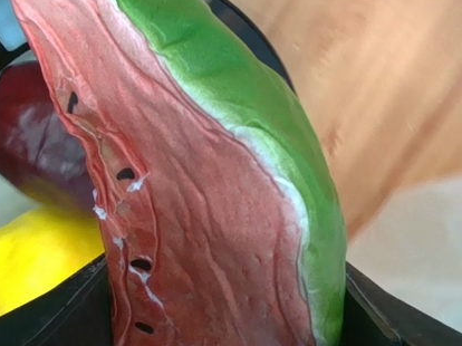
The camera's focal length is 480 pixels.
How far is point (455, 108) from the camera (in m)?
0.338
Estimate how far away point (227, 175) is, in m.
0.094
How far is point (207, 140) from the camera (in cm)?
9.3
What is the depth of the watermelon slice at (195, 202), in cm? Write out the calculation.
True size ≈ 5.1 cm
Endpoints: (99, 225), (328, 172)
Size in pixels = sqrt((328 - 99)^2 + (225 - 172)^2) = 235 px
Depth = focal length * true size / size in pixels = 480 * 5.1 / 235 = 10.4 cm
